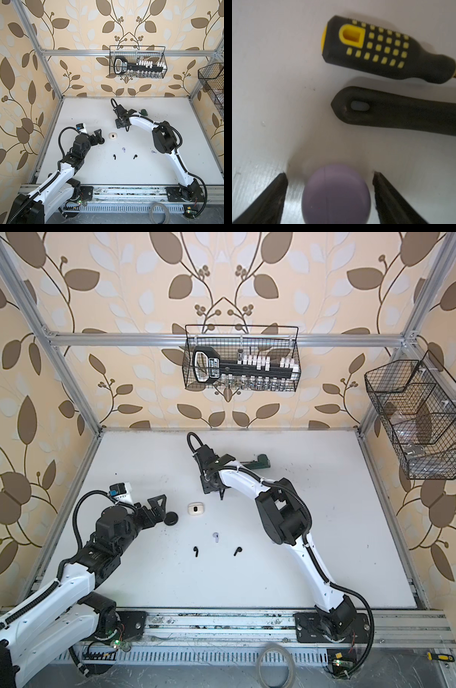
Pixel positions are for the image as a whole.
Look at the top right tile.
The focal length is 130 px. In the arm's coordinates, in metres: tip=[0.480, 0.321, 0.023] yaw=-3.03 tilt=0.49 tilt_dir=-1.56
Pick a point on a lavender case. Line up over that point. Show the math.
Lavender case: at (335, 193)
Where the gripper would land: (328, 180)
Gap right in the picture ~ 0.004 m
Gap up in the picture ~ -0.002 m
Picture right, in the arm's axes = (cos(yaw), sin(yaw)) = (cos(-3.03), sin(-3.03)) = (-0.994, -0.111)
Picture up, in the arm's axes = (-sin(yaw), cos(yaw)) = (0.111, -0.994)
Move = gap right * picture right + gap up * picture up = 0.004 * (-0.994, -0.111) + (-0.002) * (0.111, -0.994) = (-0.004, 0.002) m
Goal = tip + move = (0.480, 0.321) + (-0.004, 0.002) = (0.476, 0.323) m
Distance to move = sqrt((-0.004)**2 + 0.002**2) = 0.004 m
Lined up to begin with (within 0.02 m)? 0.004 < 0.02, so yes
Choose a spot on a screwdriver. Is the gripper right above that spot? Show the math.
Screwdriver: at (387, 50)
Where the gripper would land: (328, 180)
Gap right in the picture ~ 0.034 m
Gap up in the picture ~ 0.083 m
Picture right, in the arm's axes = (cos(yaw), sin(yaw)) = (cos(-3.03), sin(-3.03)) = (-0.994, -0.111)
Picture up, in the arm's axes = (-sin(yaw), cos(yaw)) = (0.111, -0.994)
Move = gap right * picture right + gap up * picture up = 0.034 * (-0.994, -0.111) + 0.083 * (0.111, -0.994) = (-0.025, -0.086) m
Goal = tip + move = (0.480, 0.321) + (-0.025, -0.086) = (0.455, 0.235) m
Distance to move = sqrt((-0.025)**2 + (-0.086)**2) = 0.090 m
Lined up (within 0.02 m)? 0.090 >= 0.02, so no
